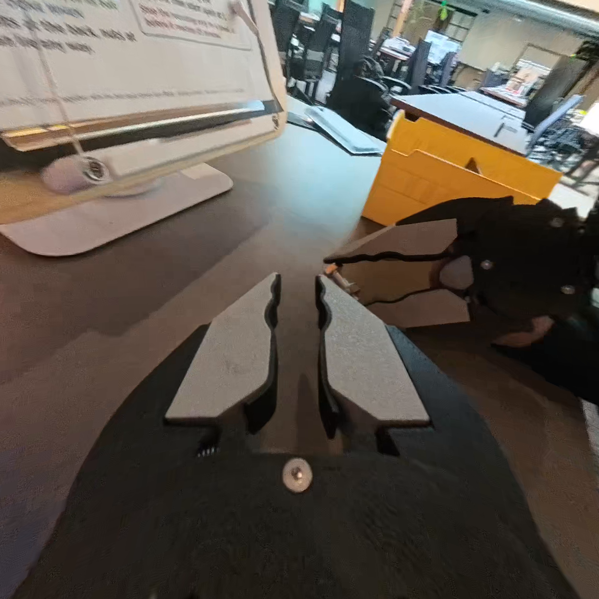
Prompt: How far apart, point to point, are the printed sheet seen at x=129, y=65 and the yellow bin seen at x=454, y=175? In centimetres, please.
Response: around 30.7 cm

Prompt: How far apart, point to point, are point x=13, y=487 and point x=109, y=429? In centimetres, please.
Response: around 11.7 cm

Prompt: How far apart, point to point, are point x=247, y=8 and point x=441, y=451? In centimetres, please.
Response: around 36.7 cm

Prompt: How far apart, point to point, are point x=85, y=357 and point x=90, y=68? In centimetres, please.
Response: around 16.8 cm

